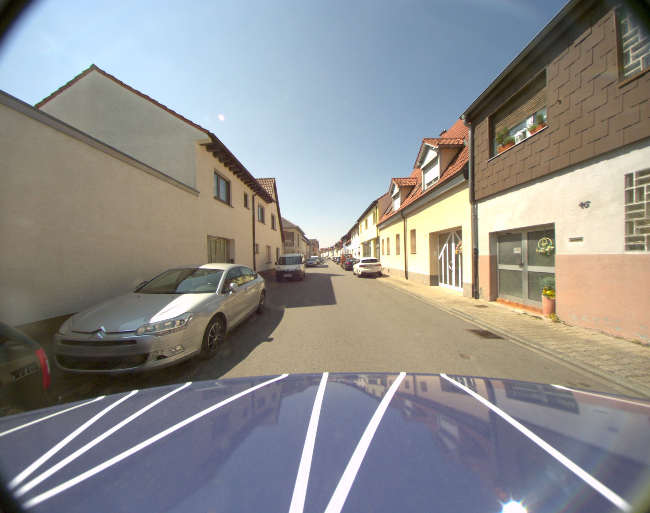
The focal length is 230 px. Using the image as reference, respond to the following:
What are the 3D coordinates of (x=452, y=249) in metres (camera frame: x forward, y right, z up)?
(9.52, 5.24, 0.40)

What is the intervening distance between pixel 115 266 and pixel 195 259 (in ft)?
9.70

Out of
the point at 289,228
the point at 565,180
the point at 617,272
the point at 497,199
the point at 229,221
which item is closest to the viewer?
the point at 617,272

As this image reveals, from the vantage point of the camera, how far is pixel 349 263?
967 inches

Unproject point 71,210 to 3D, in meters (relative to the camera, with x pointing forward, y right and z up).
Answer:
(4.11, -4.58, 0.87)

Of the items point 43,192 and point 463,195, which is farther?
point 463,195

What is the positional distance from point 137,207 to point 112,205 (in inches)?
24.4

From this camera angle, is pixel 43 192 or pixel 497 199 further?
pixel 497 199

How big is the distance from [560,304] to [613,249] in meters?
1.38

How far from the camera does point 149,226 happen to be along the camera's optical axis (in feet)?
19.3

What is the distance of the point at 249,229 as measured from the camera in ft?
44.1

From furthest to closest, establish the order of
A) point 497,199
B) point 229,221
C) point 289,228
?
point 289,228 > point 229,221 > point 497,199

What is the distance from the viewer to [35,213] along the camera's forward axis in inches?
142

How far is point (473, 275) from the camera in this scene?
7.36 meters

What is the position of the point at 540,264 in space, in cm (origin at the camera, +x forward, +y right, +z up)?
(540, 506, -12)

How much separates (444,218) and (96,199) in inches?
405

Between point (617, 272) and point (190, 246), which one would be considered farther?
point (190, 246)

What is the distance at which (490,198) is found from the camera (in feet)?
21.4

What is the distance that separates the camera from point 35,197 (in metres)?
3.61

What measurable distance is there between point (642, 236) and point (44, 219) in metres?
9.45

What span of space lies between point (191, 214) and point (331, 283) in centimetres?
839

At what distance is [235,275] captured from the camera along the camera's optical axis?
5.27 meters

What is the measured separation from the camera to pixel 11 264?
3329 mm
